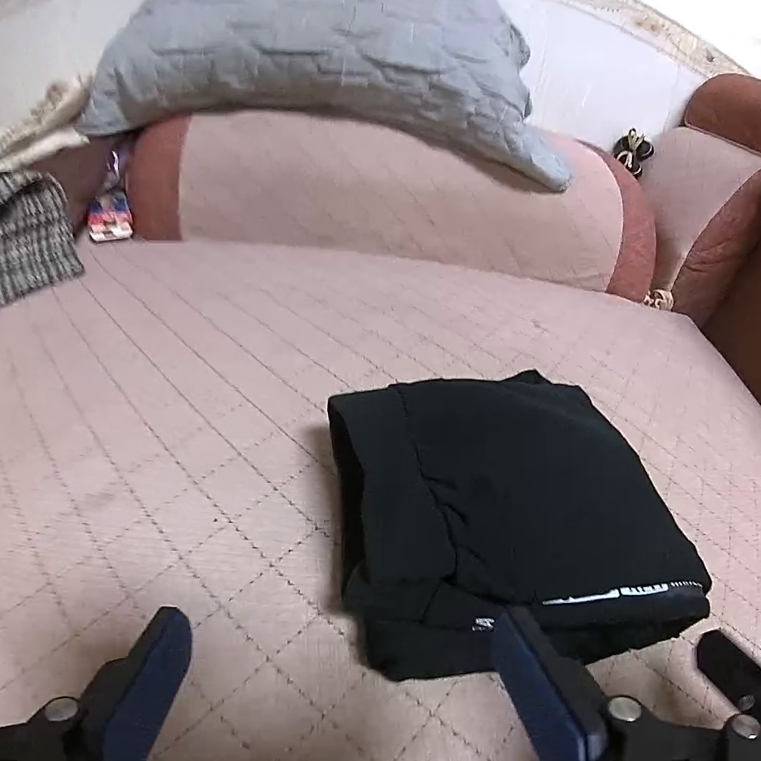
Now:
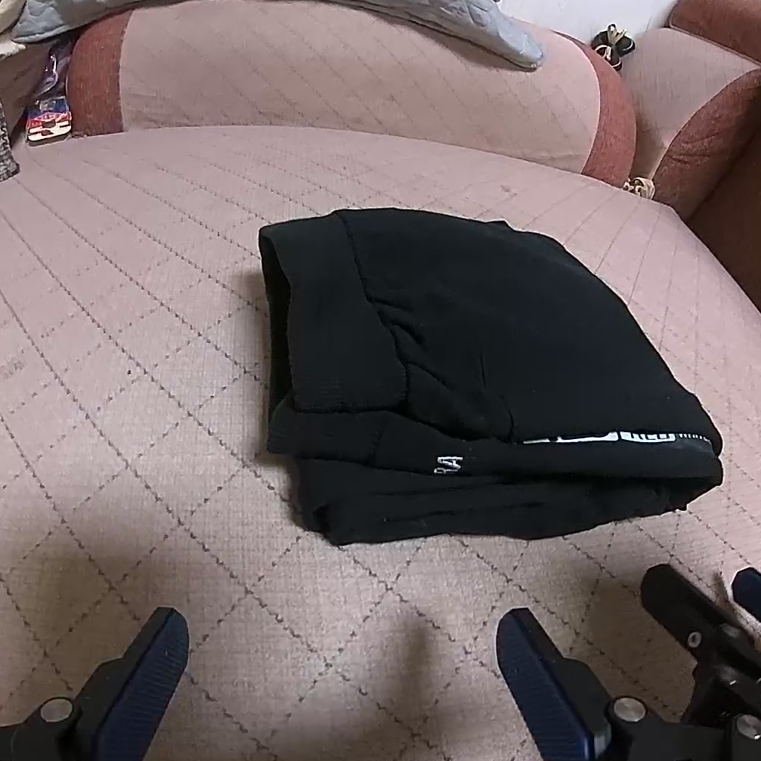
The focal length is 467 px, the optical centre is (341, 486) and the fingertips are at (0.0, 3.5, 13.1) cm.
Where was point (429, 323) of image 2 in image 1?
[472, 506]
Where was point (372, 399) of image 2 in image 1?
[426, 574]
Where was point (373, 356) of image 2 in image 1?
[429, 539]
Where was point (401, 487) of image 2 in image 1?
[445, 641]
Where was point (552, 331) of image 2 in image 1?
[571, 501]
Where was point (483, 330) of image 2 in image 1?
[515, 507]
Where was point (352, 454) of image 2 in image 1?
[408, 615]
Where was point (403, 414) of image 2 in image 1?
[450, 583]
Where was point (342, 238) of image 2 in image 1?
[400, 411]
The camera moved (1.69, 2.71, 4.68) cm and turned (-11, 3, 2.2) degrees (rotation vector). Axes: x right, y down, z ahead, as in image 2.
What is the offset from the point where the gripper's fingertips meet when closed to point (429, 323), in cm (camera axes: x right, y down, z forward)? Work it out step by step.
Match in image 1: (472, 506)
Lens distortion: too large to triangulate
Depth ≈ 16.8 cm
Right of the camera ≈ 3.3 cm
Down from the camera ≈ -6.2 cm
From the fingertips = (right, down, depth) − fingertips = (3.3, -6.2, 16.8) − (0.0, 3.5, 13.1) = (3.3, -9.7, 3.7) cm
Between the fingers? no
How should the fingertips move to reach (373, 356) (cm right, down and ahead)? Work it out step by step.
Match in image 1: (429, 539)
Lens distortion: small
With the camera's turn undone = (429, 539) rotated by (11, -3, -2.2) degrees = (404, 446)
Parallax in y = 446 − 356 = 90 px
Pixels from centre = 446 − 486 = -40 px
Depth = (focal length × move down − pixels from centre × move ahead) ÷ parallax = (467 × 2.71 − (-40) × 4.68) ÷ 90 = (1265.57 − (-187.2)) ÷ 90 = 1452.77 ÷ 90 = 16.1 cm
Right of the camera = (x − centre x) × depth ÷ focal length = (373 − 341) × 16.1 ÷ 467 = 1.1 cm
Down from the camera = (y − centre y) × depth ÷ focal length = (356 − 486) × 16.1 ÷ 467 = -4.5 cm
From the fingertips = (right, down, depth) − fingertips = (1.1, -4.5, 16.1) − (0.0, 3.5, 13.1) = (1.1, -8.0, 3.0) cm
Between the fingers? no
